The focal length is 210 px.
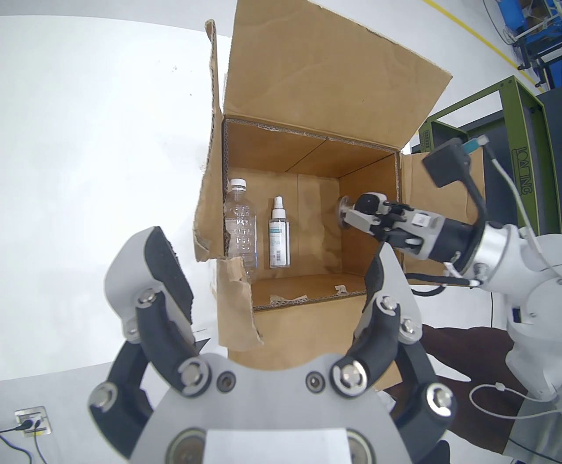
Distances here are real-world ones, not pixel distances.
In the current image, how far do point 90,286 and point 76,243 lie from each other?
0.232 feet

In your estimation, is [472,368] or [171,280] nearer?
[171,280]

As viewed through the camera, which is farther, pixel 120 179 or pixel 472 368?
pixel 472 368

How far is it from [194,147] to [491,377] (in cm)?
104.8

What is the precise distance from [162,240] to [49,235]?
348mm

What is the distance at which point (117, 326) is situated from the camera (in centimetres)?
32.7

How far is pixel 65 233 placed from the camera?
305 mm

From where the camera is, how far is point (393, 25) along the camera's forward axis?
1588 mm

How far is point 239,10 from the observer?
6.78 inches

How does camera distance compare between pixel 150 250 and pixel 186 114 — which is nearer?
pixel 150 250

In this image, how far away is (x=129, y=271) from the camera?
0.080 m

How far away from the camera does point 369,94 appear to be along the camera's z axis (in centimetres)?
26.0

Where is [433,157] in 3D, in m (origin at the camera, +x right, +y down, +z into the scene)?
(0.158, -0.076, 0.200)

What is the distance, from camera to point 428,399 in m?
0.062

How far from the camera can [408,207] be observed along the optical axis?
0.296 meters

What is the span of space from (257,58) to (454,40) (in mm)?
3253

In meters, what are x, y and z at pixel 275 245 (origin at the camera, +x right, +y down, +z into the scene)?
(0.005, 0.020, 0.403)

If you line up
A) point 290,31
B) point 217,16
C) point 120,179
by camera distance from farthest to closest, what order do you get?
point 217,16 → point 120,179 → point 290,31

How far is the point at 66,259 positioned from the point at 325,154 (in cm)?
44.8

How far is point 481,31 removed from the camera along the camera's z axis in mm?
2317

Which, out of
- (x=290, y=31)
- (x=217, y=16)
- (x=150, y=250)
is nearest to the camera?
(x=150, y=250)

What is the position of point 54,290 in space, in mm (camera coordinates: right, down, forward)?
(-332, 85, 296)

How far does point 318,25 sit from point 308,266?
383 millimetres
